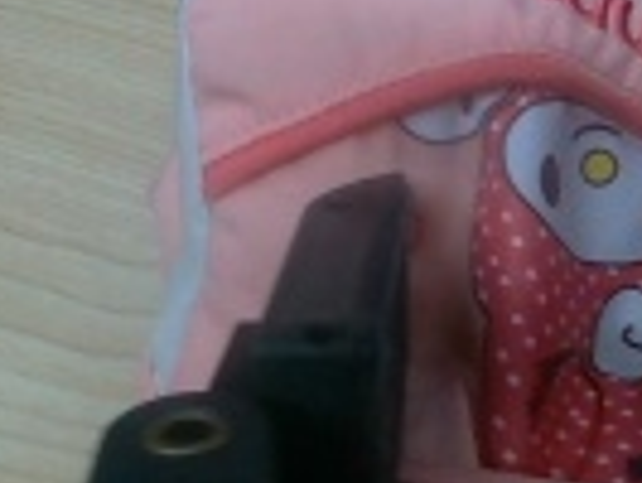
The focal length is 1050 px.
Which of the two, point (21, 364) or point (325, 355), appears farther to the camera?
point (21, 364)

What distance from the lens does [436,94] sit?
0.12 meters

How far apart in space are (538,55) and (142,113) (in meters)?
0.13

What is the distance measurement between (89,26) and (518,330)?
0.532 feet

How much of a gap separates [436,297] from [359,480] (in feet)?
0.13

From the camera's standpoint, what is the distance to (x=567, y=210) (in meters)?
0.11

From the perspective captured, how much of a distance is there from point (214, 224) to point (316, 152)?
0.01m

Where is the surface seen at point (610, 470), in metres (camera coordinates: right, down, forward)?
(0.029, 0.023, 0.103)

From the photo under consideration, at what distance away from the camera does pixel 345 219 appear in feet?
0.32

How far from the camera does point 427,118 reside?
0.389 ft

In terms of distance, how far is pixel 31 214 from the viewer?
0.22 meters

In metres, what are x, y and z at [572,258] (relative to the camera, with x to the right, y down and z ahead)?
(0.028, 0.002, 0.113)

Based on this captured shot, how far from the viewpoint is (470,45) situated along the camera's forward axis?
0.12 m

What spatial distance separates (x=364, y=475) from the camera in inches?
3.01

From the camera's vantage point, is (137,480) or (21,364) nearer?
(137,480)

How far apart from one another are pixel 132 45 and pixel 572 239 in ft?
0.49

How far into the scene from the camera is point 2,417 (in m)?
0.20

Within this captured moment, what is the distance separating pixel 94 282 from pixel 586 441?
12.7 cm

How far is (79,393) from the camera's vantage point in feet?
0.65

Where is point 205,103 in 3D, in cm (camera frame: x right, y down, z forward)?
(-1.3, -1.7, 12.9)
